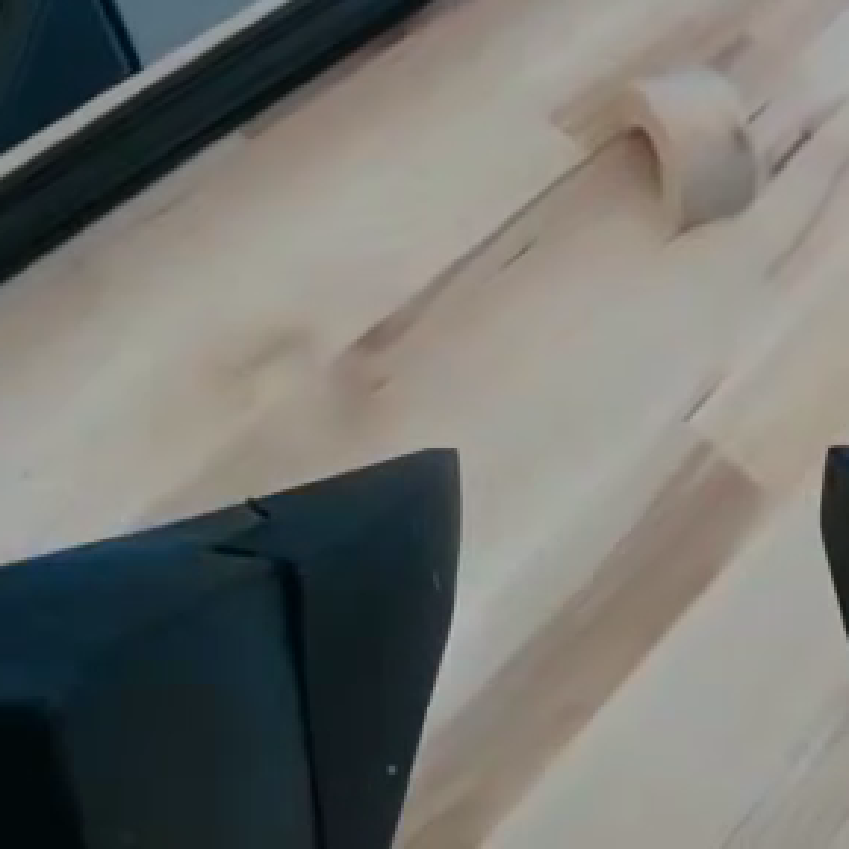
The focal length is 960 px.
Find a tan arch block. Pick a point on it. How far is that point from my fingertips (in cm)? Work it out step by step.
Where the fingertips would meet: at (643, 495), depth ≈ 11.0 cm
Tan arch block: at (694, 140), depth ≈ 33.1 cm
Forward = object depth − fingertip depth = 33.1 − 11.0 = 22.1 cm
Right of the fingertips ≈ 3.8 cm
Down from the fingertips ≈ -8.4 cm
Total distance = √(forward² + right² + down²) = √(22.1² + 3.8² + (-8.4)²) = 23.9 cm
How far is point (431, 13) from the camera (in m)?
0.385
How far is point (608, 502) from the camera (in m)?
0.293
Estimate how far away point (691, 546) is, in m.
0.288
